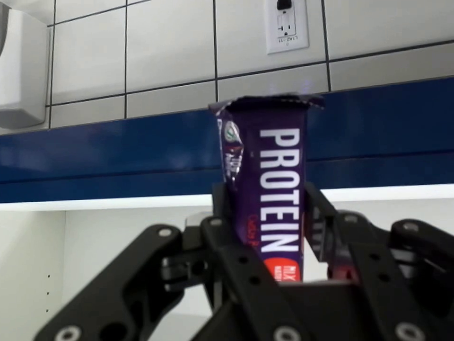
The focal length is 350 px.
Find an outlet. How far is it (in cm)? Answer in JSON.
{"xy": [286, 33], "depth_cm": 62.4}
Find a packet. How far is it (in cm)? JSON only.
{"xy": [261, 122], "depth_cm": 14.1}
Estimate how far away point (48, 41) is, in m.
0.817
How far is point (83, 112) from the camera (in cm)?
76.1
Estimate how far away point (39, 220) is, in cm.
64.9
